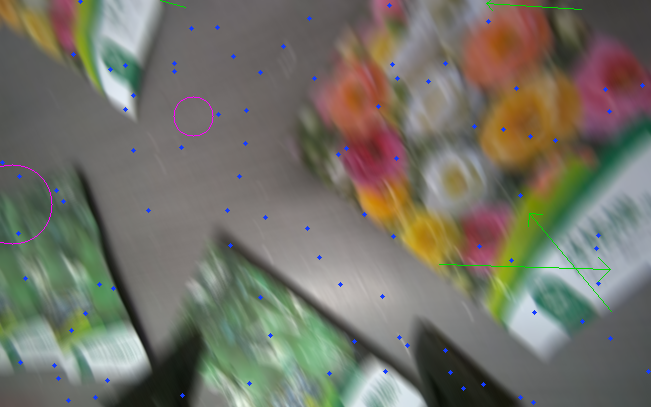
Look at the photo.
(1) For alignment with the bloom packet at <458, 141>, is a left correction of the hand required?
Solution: No.
